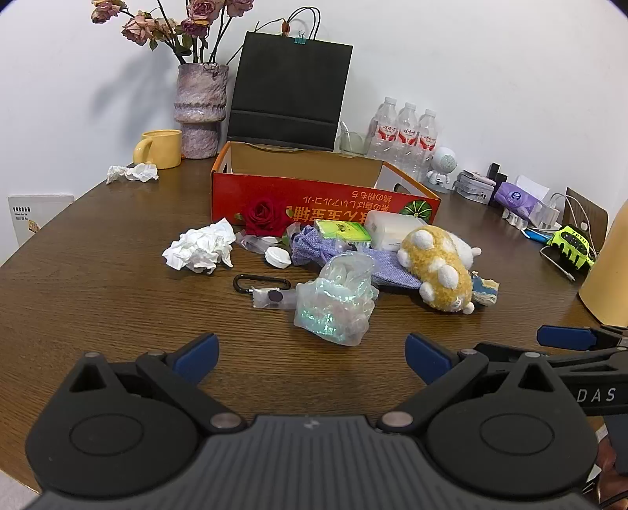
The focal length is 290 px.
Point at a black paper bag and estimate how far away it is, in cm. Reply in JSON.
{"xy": [289, 91], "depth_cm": 58.9}
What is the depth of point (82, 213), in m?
0.344
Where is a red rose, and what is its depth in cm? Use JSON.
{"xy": [265, 216], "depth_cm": 33.7}
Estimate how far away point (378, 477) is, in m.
0.041
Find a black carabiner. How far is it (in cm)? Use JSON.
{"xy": [286, 284], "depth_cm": 28.8}
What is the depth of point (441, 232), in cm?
29.8
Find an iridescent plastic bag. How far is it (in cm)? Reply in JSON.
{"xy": [334, 305], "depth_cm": 20.4}
